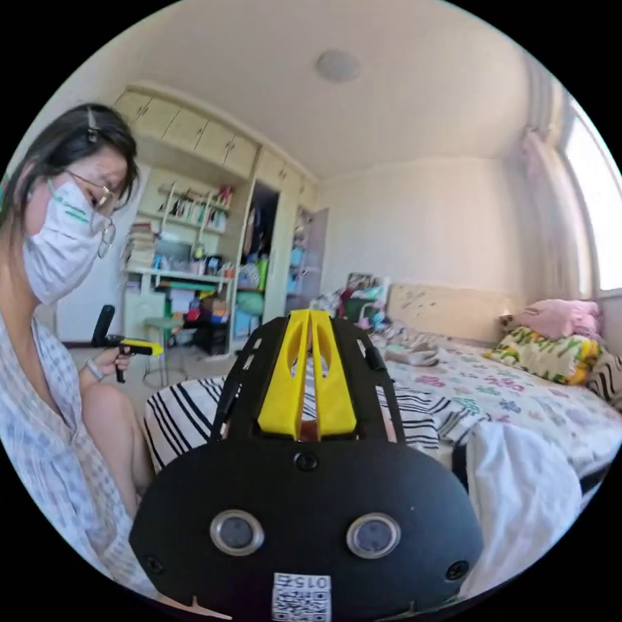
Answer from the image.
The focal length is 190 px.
> distance camera the spot at [177, 379]
The spot at [177, 379] appears at a camera distance of 3.9 ft.
> Say the depth of the spot at [274, 294].
The spot at [274, 294] sits 7.8 ft from the camera.
> Ranking the spot at [220, 298] and the spot at [176, 361] by distance from the camera, which comes out farther?
Seen from the camera, of the spot at [220, 298] and the spot at [176, 361] the further one is the spot at [220, 298].
> What's the camera depth reading for the spot at [452, 332]?
By my estimate, the spot at [452, 332] is 5.3 ft from the camera.
